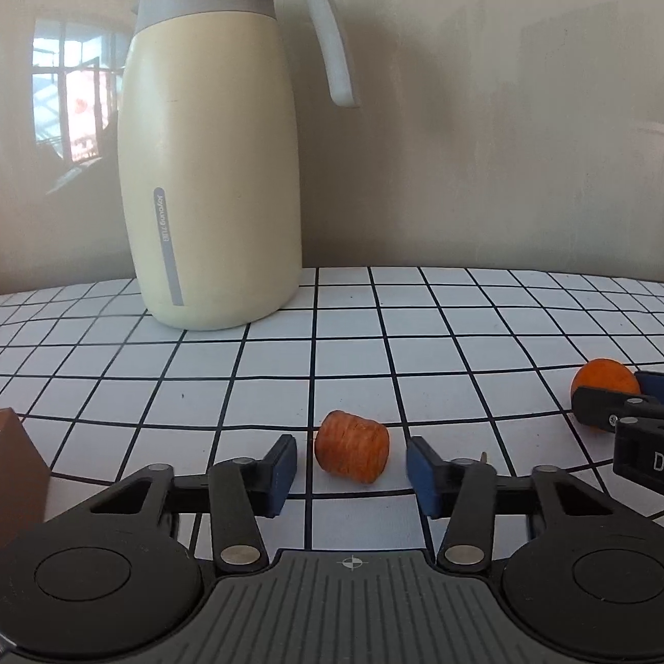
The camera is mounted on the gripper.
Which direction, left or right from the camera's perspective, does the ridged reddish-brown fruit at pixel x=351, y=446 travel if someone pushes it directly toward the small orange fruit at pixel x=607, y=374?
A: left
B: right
B
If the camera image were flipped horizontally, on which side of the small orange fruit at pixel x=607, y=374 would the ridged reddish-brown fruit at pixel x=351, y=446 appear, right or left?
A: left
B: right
B
